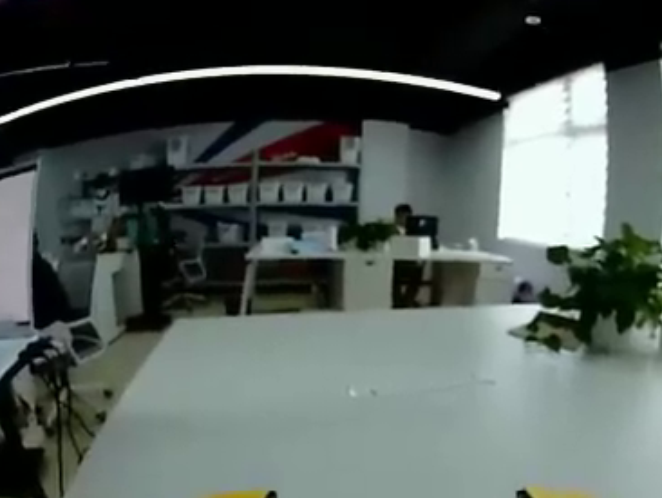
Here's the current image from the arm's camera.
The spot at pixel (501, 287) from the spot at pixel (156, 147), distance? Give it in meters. 5.22
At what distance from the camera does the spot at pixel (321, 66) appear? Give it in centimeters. 401
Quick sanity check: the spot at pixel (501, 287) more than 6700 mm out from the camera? No.
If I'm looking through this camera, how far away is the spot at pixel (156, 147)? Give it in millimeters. 5441
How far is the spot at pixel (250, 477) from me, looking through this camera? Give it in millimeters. 418
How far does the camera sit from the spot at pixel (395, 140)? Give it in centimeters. 594
